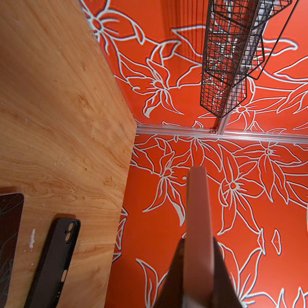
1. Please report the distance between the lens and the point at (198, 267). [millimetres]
62 mm
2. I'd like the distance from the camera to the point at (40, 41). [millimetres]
315 mm
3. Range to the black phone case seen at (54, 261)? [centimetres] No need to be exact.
37 cm
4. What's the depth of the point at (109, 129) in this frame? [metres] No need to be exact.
0.56 m
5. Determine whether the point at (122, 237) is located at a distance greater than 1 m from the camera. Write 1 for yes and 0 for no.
0
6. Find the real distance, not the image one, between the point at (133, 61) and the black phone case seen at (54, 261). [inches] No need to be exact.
19 in
